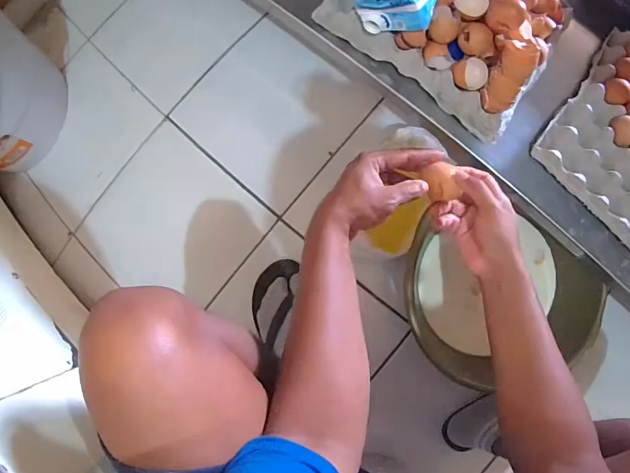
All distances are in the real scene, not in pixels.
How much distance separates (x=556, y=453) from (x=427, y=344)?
0.944 ft

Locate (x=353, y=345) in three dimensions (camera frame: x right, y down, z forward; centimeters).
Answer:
(3.6, 10.8, 41.7)

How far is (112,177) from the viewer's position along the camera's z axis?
0.800 m

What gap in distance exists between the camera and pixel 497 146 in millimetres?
547

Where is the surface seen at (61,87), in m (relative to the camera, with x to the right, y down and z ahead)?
(-0.585, -0.309, 0.812)

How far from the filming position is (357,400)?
0.394 meters

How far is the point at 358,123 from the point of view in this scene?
30.20 inches

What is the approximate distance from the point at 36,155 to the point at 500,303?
0.901m

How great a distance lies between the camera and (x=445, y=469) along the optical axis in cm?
73.2

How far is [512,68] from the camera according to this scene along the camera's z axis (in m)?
0.452

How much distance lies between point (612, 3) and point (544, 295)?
1.817 feet

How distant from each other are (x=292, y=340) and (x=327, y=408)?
74 mm

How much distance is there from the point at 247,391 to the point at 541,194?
46.6 centimetres

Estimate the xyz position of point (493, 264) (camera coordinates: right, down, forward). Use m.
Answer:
(0.194, 0.034, 0.446)

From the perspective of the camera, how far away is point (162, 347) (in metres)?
0.303

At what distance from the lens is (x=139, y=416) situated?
280 millimetres

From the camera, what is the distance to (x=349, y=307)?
0.432 m
